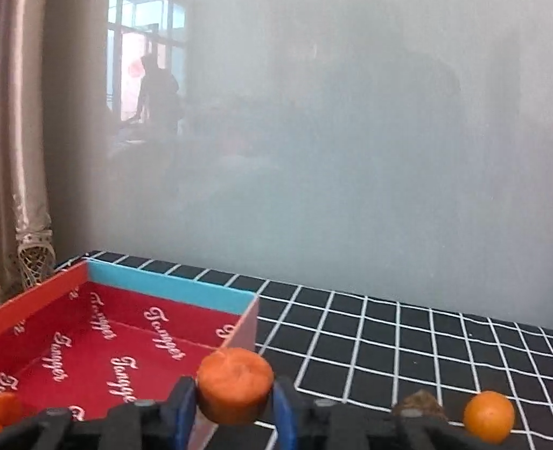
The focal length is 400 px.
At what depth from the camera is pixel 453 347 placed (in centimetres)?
36.6

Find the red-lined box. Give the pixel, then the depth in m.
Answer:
(73, 297), 0.326 m

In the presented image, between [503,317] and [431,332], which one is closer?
[431,332]

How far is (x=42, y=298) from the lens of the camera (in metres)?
0.29

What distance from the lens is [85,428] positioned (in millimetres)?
75

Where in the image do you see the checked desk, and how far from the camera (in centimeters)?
(406,334), 38.5 centimeters

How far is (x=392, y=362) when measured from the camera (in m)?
0.34

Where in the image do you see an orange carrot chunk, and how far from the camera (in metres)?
(235,392), 0.108 metres

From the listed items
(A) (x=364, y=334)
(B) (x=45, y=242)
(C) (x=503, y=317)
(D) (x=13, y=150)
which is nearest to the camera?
(A) (x=364, y=334)

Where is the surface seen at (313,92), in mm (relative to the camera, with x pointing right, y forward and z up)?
(47, 468, 161)

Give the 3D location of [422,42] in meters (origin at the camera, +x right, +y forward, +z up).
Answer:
(0.176, 0.423, 0.222)

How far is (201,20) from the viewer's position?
0.48 m

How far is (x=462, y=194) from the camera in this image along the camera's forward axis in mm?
449

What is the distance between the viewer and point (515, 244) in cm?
44.0

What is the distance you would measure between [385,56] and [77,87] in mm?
442

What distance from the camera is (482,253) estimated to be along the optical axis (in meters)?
0.45

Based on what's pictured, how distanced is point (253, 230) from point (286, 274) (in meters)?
0.07

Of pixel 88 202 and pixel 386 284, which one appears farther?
pixel 88 202

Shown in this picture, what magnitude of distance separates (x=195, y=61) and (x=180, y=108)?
0.07m

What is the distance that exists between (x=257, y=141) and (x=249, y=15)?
0.17 meters
